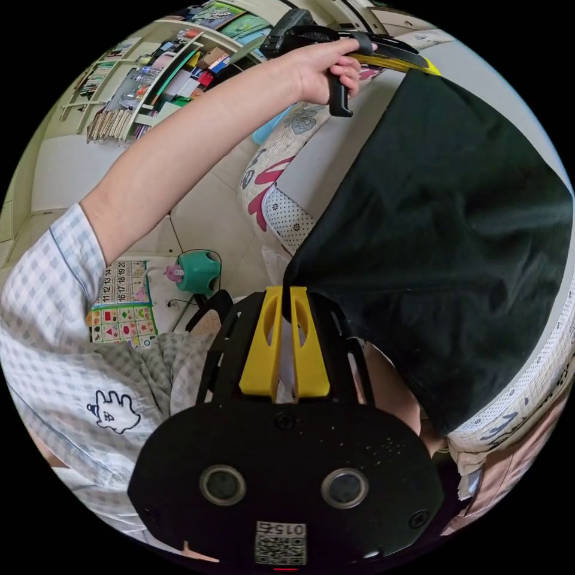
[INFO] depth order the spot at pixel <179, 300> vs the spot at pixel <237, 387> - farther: the spot at pixel <179, 300>
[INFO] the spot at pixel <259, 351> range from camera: 0.072 m
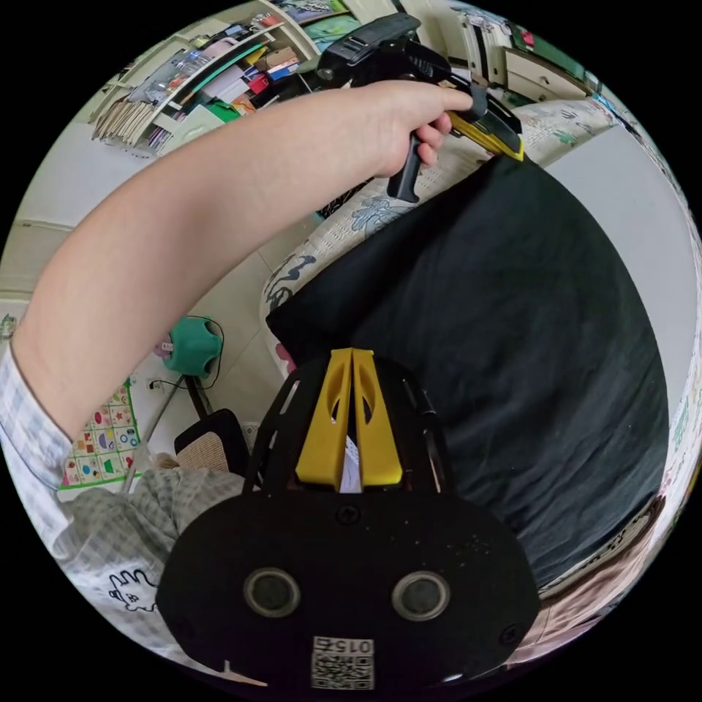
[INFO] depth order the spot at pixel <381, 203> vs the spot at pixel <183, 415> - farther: the spot at pixel <183, 415>
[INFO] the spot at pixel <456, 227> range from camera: 0.128 m
